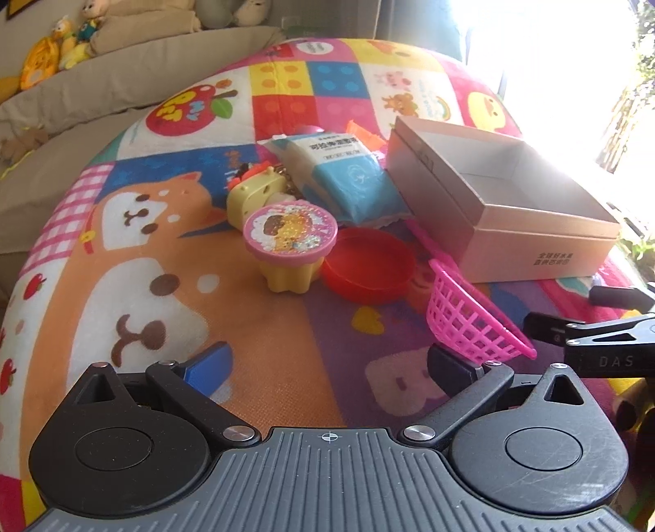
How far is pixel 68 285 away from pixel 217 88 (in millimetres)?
365

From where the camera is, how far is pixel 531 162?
1.041ft

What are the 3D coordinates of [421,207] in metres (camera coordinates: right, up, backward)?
(0.081, 0.055, -0.256)

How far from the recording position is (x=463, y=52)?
1.15m

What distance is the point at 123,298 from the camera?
0.581 feet

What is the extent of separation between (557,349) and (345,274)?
0.17m

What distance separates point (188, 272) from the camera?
0.666ft

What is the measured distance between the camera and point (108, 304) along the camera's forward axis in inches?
6.72

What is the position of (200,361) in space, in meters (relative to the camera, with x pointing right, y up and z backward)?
(-0.050, -0.035, -0.108)

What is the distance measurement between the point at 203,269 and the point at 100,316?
0.274 feet

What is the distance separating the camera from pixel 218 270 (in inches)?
8.13

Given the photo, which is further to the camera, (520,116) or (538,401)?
(520,116)

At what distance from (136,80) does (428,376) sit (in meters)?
1.27

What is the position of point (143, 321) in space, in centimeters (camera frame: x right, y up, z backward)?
(-11.6, -3.2, -16.6)

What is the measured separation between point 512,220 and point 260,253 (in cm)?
16.1

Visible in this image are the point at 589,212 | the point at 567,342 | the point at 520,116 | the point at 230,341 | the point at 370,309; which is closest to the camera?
the point at 567,342

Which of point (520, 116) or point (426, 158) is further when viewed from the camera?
point (520, 116)

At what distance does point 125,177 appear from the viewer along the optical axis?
0.30 m

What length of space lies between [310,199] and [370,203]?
1.91 inches

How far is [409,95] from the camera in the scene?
0.48 m

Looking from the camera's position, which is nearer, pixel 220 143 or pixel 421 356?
pixel 421 356

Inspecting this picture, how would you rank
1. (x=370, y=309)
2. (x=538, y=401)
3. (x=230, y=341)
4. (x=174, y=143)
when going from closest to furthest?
(x=538, y=401) → (x=230, y=341) → (x=370, y=309) → (x=174, y=143)

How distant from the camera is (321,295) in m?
0.20
